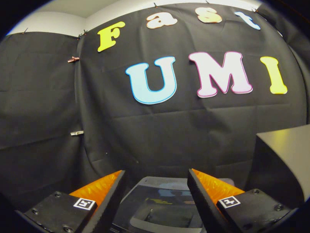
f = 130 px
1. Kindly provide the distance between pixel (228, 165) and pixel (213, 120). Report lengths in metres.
Somewhere around 0.334 metres.
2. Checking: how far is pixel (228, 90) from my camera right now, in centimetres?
Estimated at 62.4 centimetres.
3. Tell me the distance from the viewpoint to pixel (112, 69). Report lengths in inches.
31.4 inches.
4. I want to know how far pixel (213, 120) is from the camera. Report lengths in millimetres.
Around 653 millimetres.
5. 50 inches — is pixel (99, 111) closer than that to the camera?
Yes
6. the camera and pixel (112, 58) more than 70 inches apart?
No
